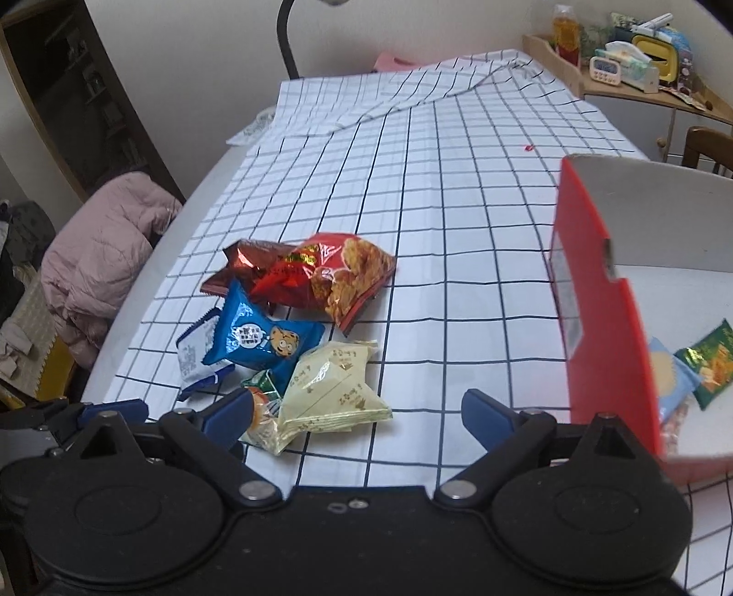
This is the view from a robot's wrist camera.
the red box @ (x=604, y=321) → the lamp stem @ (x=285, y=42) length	869 mm
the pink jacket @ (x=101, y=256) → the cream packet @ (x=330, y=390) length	916 mm
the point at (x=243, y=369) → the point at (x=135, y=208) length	909 mm
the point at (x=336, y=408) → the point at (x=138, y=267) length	849 mm
